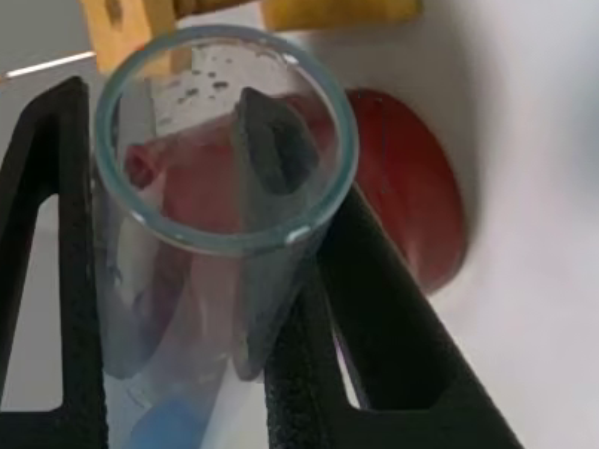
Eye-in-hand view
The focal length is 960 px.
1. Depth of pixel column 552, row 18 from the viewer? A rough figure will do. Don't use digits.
twenty-five centimetres
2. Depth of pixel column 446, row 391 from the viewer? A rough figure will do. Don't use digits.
nine centimetres
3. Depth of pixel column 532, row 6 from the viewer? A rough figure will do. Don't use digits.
twenty-five centimetres
